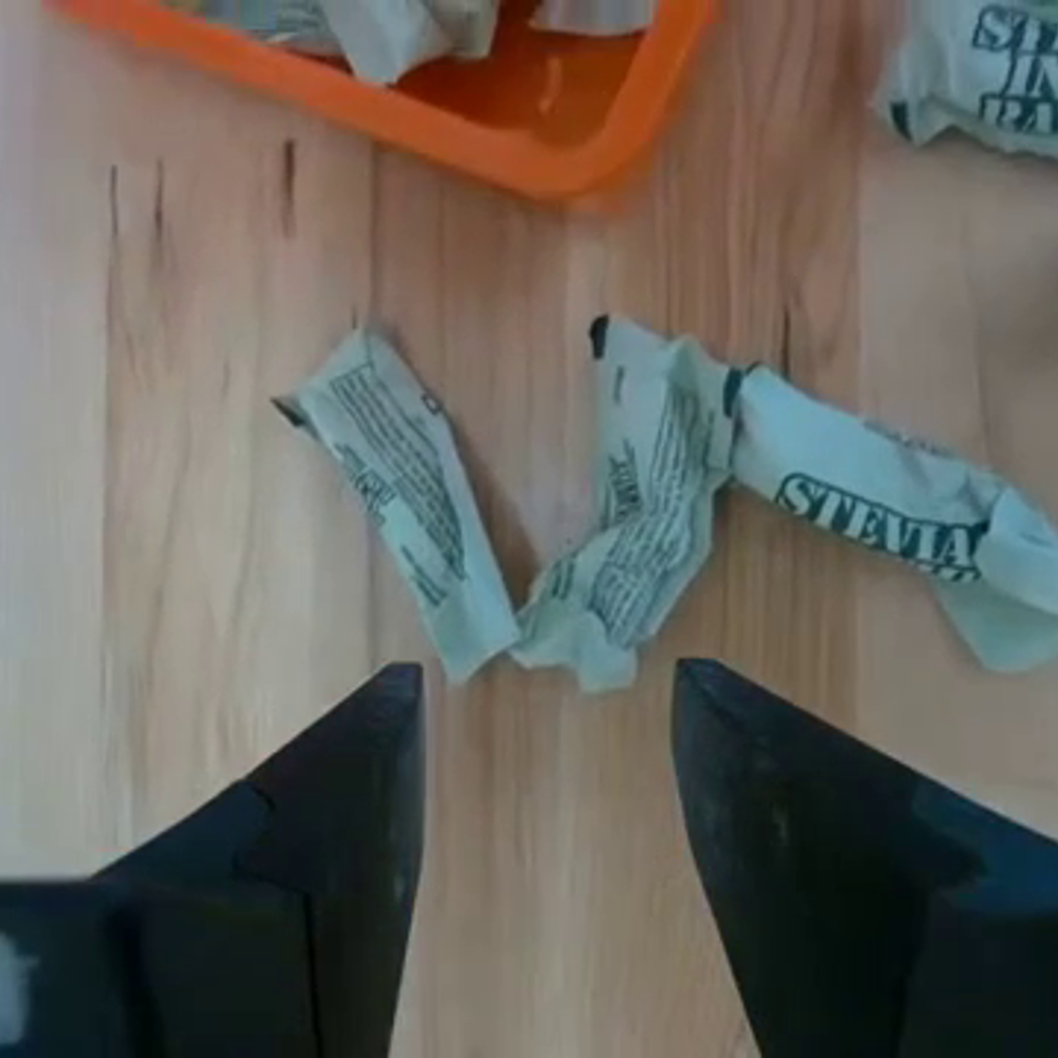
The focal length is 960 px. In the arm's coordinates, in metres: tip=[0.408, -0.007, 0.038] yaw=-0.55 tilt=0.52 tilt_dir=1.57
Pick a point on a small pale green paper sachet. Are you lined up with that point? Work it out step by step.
Small pale green paper sachet: at (362, 407)
Where the gripper would land: (606, 684)
Gap right in the image: about -0.038 m
Gap up in the image: about 0.045 m
Image right, in the arm's axes = (cos(yaw), sin(yaw)) = (cos(-0.55), sin(-0.55)) = (0.853, -0.523)
Image up, in the arm's axes = (-sin(yaw), cos(yaw)) = (0.523, 0.853)
Move = gap right * image right + gap up * image up = -0.038 * (0.853, -0.523) + 0.045 * (0.523, 0.853) = (-0.009, 0.058) m
New position = tip + move = (0.408, -0.007) + (-0.009, 0.058) = (0.399, 0.051) m
Length of the move = sqrt((-0.009)^2 + 0.058^2) = 0.059 m
Lined up (within 0.02 m)? 0.059 >= 0.02, so no
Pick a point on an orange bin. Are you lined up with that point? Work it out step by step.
Orange bin: at (539, 119)
Where the gripper would land: (606, 684)
Gap right in the image: about -0.009 m
Gap up in the image: about 0.089 m
Image right, in the arm's axes = (cos(yaw), sin(yaw)) = (cos(-0.55), sin(-0.55)) = (0.853, -0.523)
Image up, in the arm's axes = (-sin(yaw), cos(yaw)) = (0.523, 0.853)
Move = gap right * image right + gap up * image up = -0.009 * (0.853, -0.523) + 0.089 * (0.523, 0.853) = (0.039, 0.081) m
New position = tip + move = (0.408, -0.007) + (0.039, 0.081) = (0.447, 0.074) m
Length of the move = sqrt(0.039^2 + 0.081^2) = 0.090 m
Lined up (within 0.02 m)? 0.090 >= 0.02, so no
